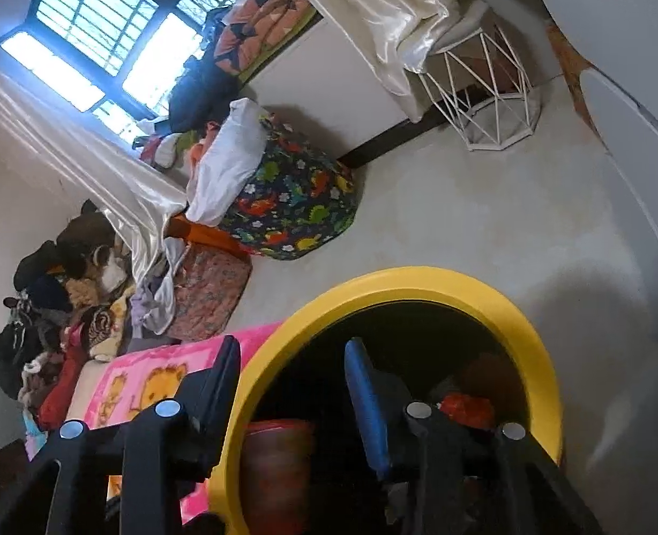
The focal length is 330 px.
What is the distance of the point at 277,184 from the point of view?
43.80 inches

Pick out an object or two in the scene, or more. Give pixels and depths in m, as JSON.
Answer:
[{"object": "red wrapper", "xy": [278, 472], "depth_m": 0.257}]

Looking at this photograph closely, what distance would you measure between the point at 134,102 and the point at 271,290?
199.2 centimetres

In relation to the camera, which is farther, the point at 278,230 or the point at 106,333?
the point at 106,333

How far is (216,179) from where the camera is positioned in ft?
3.481

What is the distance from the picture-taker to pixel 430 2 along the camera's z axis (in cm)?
67.9

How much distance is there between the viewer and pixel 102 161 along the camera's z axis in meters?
1.453

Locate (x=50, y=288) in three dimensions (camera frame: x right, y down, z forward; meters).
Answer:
(-1.538, 0.122, 1.340)

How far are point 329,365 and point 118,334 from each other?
168.4 cm

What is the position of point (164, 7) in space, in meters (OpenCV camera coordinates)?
(-0.997, -1.695, 1.420)

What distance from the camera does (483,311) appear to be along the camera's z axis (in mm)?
198

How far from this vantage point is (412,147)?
129.2cm

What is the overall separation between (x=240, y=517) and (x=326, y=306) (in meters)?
0.198

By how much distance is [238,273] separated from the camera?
1.618m

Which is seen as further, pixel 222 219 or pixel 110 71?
pixel 110 71

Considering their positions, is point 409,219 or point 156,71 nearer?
point 409,219

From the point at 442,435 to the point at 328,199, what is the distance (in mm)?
1201

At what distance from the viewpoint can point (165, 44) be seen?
166.7 centimetres
